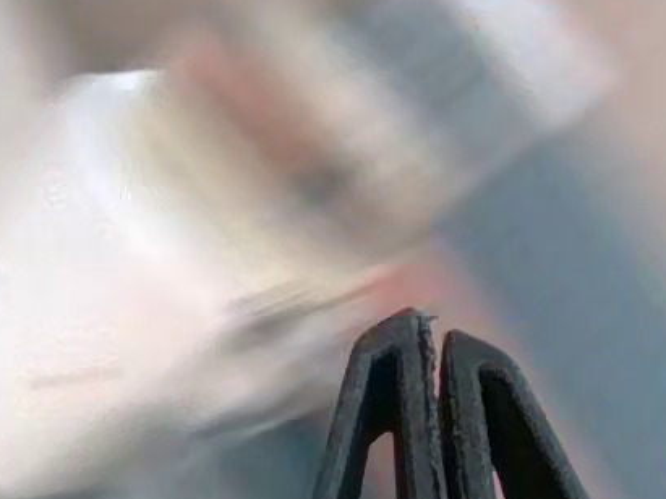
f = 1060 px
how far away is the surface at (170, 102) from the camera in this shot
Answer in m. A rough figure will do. 0.58 m
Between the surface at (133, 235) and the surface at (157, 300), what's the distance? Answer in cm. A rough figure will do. 4 cm
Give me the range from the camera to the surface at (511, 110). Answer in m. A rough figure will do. 0.58 m
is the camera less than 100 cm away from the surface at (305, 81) yes
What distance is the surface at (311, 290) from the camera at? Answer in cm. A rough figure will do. 61 cm
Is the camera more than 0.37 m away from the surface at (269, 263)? yes
